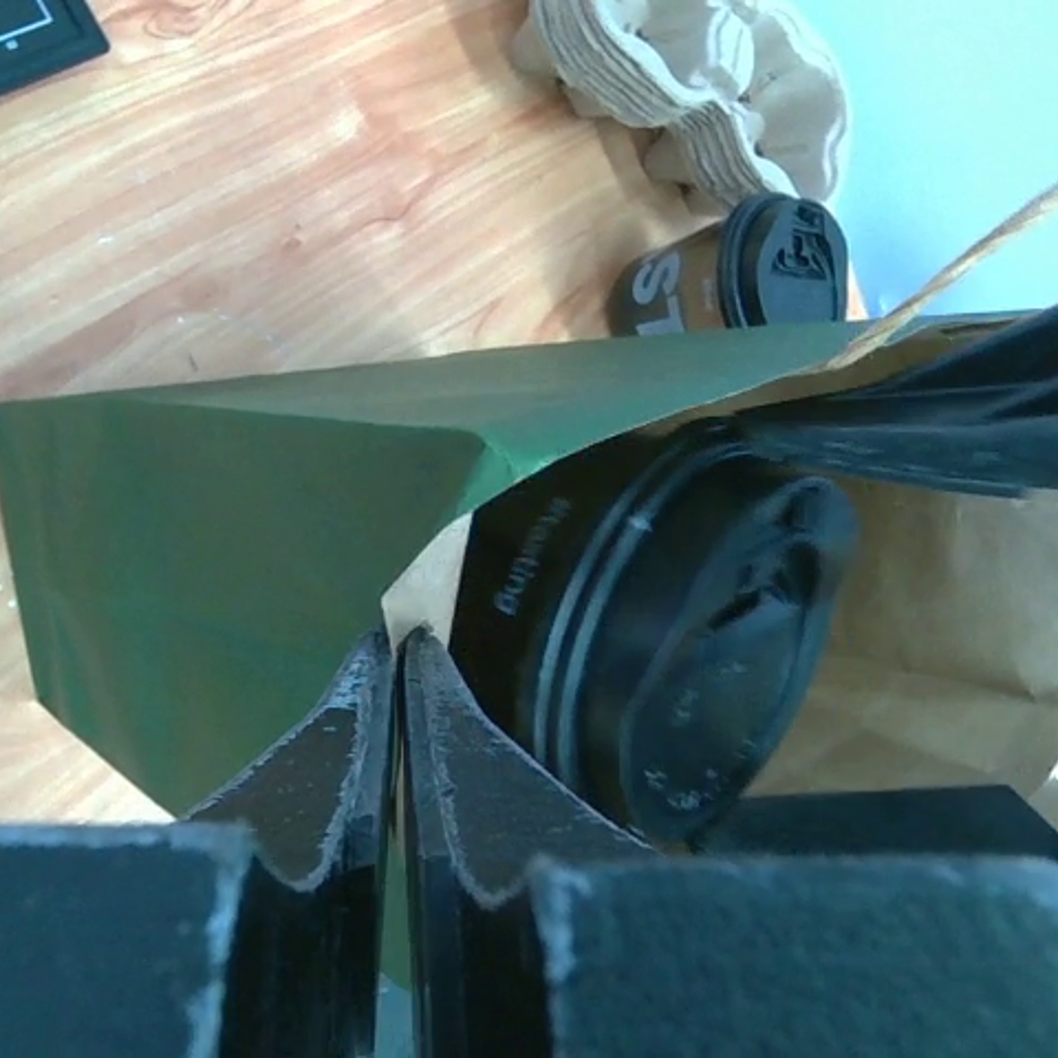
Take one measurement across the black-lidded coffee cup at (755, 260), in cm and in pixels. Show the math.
True size ≈ 10.9 cm
Endpoints: (627, 270), (847, 254)
Apparent size = sqrt((847 - 627)^2 + (270 - 254)^2) = 221 px
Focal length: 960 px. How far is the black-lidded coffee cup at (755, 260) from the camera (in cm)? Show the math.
Depth = focal length * true size / apparent size = 960 * 10.9 / 221 = 47.3 cm
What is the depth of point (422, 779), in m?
0.09
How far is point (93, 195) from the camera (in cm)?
36.2
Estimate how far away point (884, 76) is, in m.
0.63
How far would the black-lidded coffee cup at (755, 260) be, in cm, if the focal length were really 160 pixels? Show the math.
Depth = focal length * true size / apparent size = 160 * 10.9 / 221 = 7.9 cm
